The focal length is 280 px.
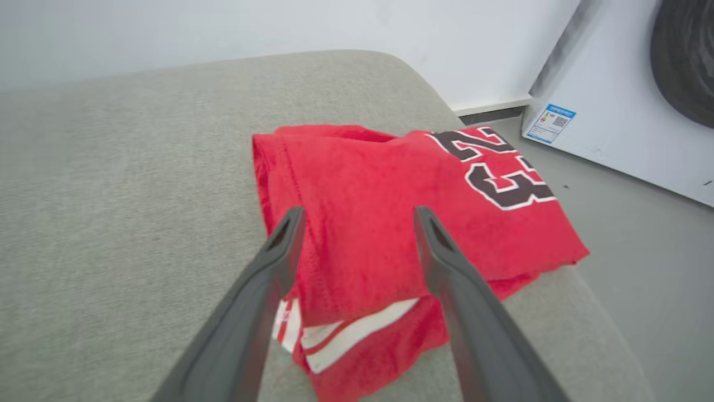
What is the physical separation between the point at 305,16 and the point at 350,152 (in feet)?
1.45

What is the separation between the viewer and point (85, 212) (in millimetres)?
181

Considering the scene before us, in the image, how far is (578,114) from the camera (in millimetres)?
663

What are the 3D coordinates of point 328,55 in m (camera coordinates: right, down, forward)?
(-0.037, -0.190, 0.362)

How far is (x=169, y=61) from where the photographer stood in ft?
1.55

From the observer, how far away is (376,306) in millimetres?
141

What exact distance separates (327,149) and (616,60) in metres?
0.74

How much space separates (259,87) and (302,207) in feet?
0.79

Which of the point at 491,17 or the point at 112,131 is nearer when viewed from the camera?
the point at 112,131

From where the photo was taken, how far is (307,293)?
135mm

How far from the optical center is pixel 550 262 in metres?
0.18

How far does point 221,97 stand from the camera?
0.28 metres

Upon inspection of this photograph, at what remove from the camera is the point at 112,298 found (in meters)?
0.15

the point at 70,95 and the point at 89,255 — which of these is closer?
the point at 89,255

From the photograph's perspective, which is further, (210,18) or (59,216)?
(210,18)

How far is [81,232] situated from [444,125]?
1.028 feet

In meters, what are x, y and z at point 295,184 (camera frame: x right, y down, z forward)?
(-0.033, -0.008, 0.152)

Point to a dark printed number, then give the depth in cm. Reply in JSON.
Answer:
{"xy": [510, 196], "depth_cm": 19.5}
